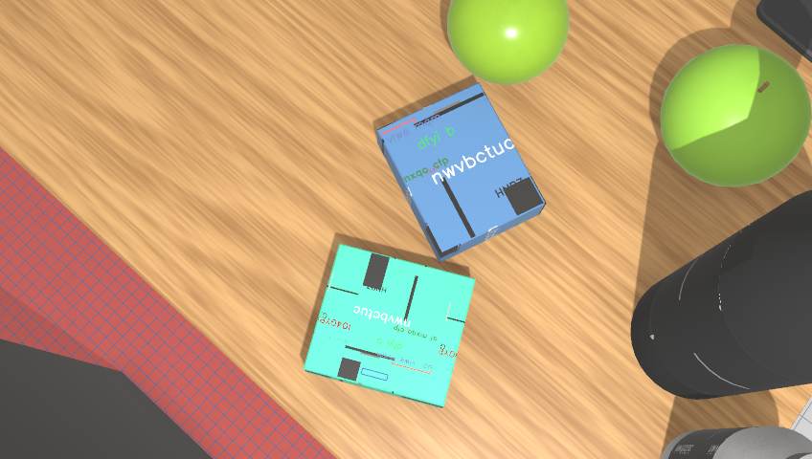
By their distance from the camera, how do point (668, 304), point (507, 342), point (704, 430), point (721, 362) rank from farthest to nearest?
point (507, 342) → point (704, 430) → point (668, 304) → point (721, 362)

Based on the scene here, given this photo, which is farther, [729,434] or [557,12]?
[557,12]

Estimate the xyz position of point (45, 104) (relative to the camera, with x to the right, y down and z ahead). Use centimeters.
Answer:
(-22.9, -8.0, 56.1)

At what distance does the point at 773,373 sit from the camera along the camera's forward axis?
1.245 ft

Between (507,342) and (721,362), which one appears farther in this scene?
(507,342)

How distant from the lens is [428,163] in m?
0.53

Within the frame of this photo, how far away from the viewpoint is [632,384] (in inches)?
20.59

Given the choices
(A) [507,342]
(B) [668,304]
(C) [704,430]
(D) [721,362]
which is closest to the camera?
(D) [721,362]

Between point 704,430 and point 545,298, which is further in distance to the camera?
point 545,298

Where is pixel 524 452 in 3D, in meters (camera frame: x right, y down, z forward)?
(0.069, 0.130, 0.513)

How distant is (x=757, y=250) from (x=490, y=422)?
217 mm

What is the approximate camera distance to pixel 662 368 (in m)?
0.49

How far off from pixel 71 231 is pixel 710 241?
46.62 inches

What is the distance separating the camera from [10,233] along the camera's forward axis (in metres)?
1.46

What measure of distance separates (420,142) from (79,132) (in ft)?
0.71

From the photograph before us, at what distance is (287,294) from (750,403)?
0.28 m

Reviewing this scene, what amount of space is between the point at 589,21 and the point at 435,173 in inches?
6.13

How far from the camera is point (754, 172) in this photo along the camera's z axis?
500 millimetres

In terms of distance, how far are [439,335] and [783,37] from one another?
0.30 metres

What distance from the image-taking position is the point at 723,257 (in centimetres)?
38.9

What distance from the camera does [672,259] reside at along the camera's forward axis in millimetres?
541

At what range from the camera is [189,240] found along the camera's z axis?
54.1cm

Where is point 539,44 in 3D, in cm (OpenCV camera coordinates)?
(7.8, -10.8, 51.3)
